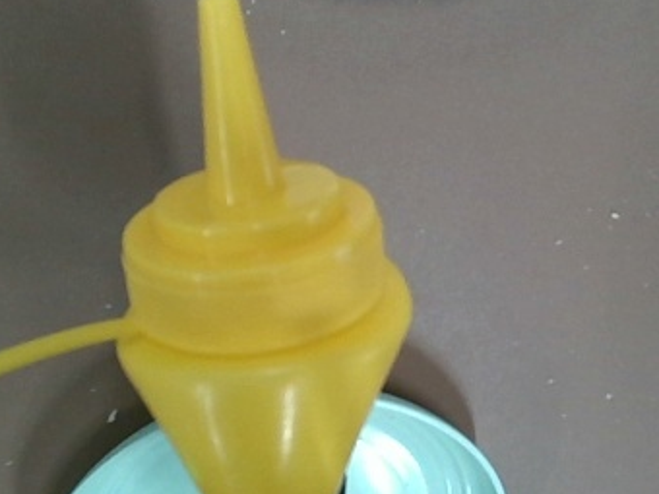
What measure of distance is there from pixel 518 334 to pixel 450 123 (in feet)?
0.33

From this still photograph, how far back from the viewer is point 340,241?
93mm

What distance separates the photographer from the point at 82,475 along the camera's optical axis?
0.31 m

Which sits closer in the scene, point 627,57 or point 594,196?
point 627,57

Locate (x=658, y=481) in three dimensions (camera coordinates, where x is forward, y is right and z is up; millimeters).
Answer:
(373, 167, -119)

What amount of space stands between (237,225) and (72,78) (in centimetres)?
16.6

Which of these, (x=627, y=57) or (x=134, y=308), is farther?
(x=627, y=57)

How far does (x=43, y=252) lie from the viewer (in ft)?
0.86

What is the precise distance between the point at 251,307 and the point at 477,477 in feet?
0.85

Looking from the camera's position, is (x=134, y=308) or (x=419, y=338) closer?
(x=134, y=308)

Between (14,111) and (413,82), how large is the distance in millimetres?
129

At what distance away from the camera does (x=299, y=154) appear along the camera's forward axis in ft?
0.85

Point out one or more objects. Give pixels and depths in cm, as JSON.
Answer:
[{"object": "bottle", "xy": [258, 297], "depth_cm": 9.0}]

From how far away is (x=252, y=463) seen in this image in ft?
0.32

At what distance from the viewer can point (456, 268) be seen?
29.2 cm

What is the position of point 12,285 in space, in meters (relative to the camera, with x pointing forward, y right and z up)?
(0.266, -0.111, -0.014)

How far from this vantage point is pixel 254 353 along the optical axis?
0.302 feet

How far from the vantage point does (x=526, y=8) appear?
0.25 metres
